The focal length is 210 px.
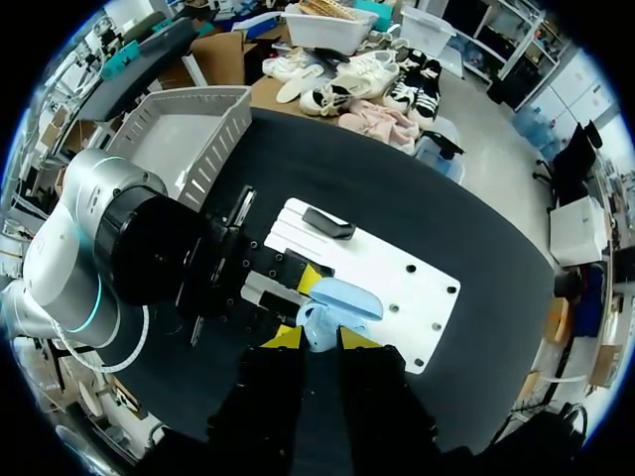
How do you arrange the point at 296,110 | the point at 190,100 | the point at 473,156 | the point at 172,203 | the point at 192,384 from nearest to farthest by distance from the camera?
the point at 172,203 → the point at 192,384 → the point at 190,100 → the point at 296,110 → the point at 473,156

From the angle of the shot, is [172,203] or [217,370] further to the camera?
[217,370]

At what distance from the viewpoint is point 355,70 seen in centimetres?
56.2

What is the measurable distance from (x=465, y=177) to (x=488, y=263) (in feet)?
4.045

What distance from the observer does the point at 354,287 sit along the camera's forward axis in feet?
0.392

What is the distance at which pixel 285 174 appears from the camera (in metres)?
0.309

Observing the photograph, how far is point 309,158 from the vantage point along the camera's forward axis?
31.5cm

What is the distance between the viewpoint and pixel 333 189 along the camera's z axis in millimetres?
305

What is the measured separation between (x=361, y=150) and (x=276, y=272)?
273 millimetres

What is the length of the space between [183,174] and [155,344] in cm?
32.1

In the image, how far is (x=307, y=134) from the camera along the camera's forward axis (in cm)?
32.3

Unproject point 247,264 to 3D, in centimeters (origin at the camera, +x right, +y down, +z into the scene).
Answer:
(-5.2, 1.1, 13.9)

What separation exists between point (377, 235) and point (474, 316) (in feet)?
0.747

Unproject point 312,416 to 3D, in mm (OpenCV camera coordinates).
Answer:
(-16, 263, 252)

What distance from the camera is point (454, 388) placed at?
25.5 cm

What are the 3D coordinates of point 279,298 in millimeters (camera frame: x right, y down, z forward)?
(-30, 35, 140)

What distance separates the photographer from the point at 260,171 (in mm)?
310

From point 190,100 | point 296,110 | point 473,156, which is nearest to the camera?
point 190,100

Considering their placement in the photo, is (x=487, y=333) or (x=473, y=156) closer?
(x=487, y=333)

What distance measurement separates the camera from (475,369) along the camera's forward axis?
25.9 centimetres

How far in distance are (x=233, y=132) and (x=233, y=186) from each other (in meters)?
0.097

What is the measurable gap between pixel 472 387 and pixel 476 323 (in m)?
0.136
